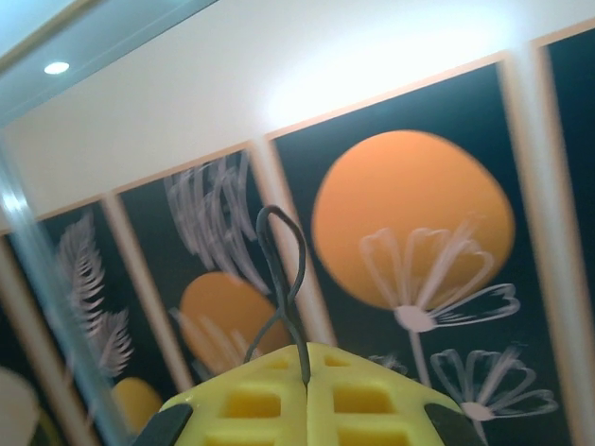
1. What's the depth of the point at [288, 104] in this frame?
Roughly 21.0 inches from the viewpoint.
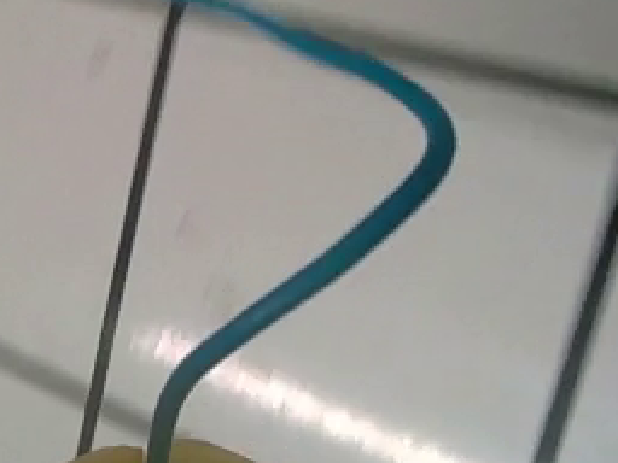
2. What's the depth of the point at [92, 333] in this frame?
Roughly 9.2 inches from the viewpoint.
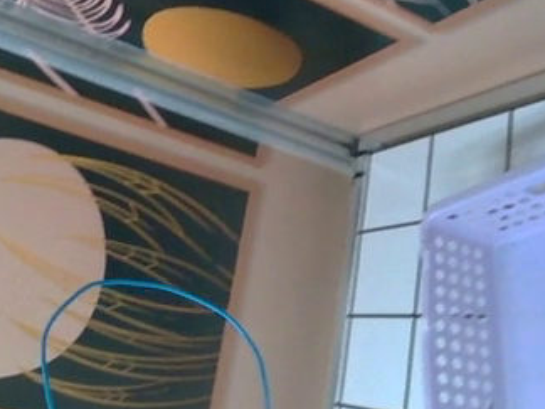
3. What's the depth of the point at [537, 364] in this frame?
Roughly 22.6 inches from the viewpoint.
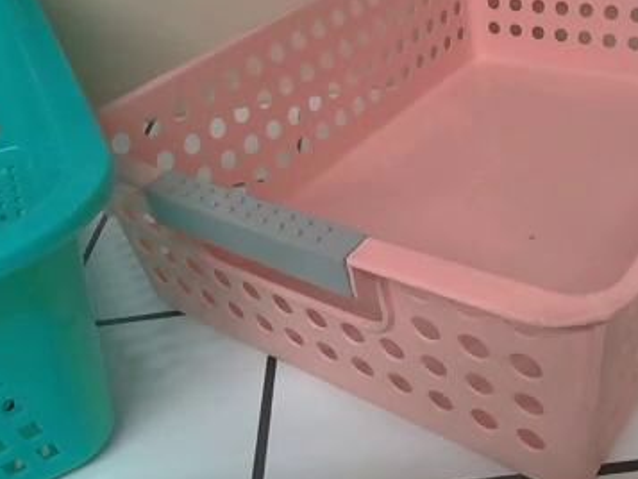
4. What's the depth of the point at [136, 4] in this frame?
Roughly 18.5 inches from the viewpoint.
